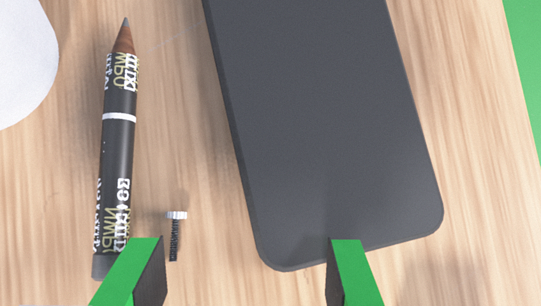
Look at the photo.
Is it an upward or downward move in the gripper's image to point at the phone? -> up
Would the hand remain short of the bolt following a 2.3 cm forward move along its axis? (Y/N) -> N
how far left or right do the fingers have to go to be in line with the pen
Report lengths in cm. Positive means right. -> -4
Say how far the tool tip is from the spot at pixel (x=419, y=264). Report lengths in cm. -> 7
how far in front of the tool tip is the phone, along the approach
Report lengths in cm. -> 3
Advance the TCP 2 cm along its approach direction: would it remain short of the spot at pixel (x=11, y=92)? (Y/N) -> N
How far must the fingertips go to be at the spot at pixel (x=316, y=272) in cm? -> 3
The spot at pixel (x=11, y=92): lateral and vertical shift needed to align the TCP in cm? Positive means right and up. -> [-7, 5]
